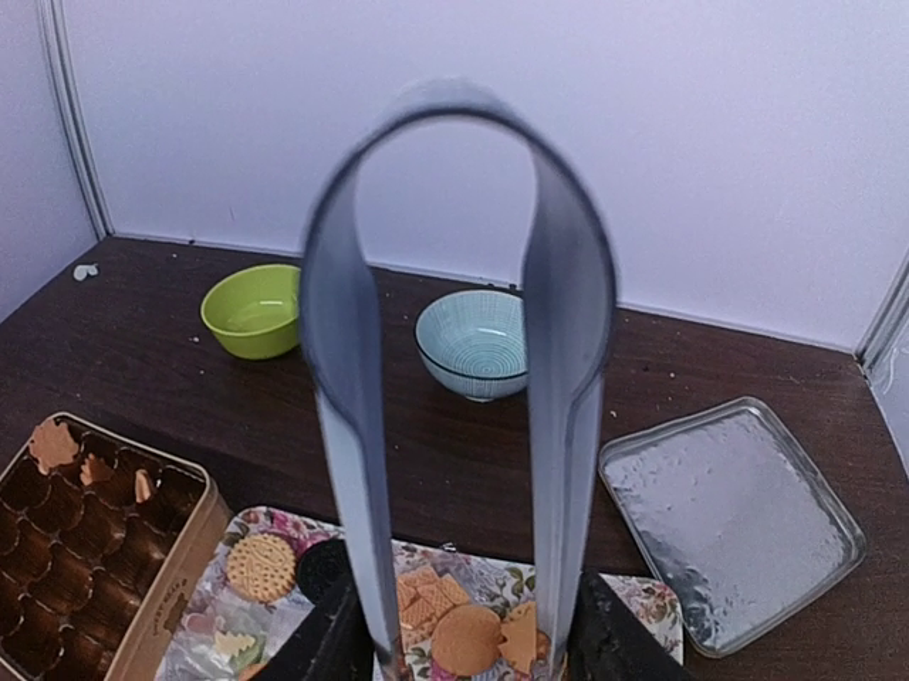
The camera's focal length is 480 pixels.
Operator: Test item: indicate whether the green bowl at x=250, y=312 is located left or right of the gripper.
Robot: left
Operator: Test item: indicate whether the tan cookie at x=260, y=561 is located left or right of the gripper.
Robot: left
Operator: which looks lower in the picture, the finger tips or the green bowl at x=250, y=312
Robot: The finger tips are lower in the picture.
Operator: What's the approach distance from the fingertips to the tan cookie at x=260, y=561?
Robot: The tan cookie at x=260, y=561 is 4.9 inches ahead.
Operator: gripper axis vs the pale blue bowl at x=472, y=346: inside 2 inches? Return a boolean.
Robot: False
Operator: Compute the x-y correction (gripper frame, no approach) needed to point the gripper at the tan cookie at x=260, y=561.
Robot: Aligning the claw with the tan cookie at x=260, y=561 in the gripper's own frame takes 5.1 inches left and 5.9 inches down.
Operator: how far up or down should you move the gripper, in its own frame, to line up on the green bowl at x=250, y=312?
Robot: The TCP, moving up or down in gripper coordinates to center on the green bowl at x=250, y=312, needs to go 2.9 inches down.
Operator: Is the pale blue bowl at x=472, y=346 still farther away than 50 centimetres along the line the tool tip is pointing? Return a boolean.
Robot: False
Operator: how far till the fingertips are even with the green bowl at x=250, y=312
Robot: About 14.4 inches, forward only.
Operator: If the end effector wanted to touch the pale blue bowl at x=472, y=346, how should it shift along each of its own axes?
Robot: It's 0.3 inches right, 3.6 inches down and 12.7 inches forward in the gripper's frame.
